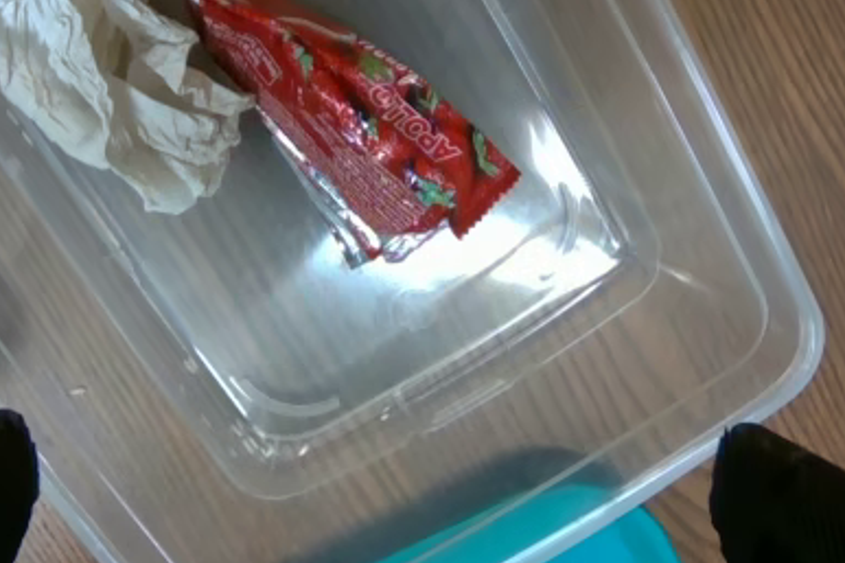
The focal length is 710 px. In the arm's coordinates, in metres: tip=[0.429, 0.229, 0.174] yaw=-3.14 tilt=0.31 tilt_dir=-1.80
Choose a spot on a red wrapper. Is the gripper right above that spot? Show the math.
Red wrapper: pixel (406, 174)
Spot straight below the gripper: (343, 227)
Error right in the image ≈ 0.019 m
Error up in the image ≈ 0.021 m
Image right, in the arm's axes = (cos(yaw), sin(yaw)) = (cos(-3.14), sin(-3.14)) = (-1.000, -0.002)
Image up, in the arm's axes = (-sin(yaw), cos(yaw)) = (0.002, -1.000)
Move = error right * image right + error up * image up = 0.019 * (-1.000, -0.002) + 0.021 * (0.002, -1.000) = (-0.019, -0.021) m
New position = tip + move = (0.429, 0.229) + (-0.019, -0.021) = (0.410, 0.208) m
Distance to move = sqrt((-0.019)^2 + (-0.021)^2) = 0.028 m
Lined up (within 0.02 m)? 0.028 >= 0.02, so no
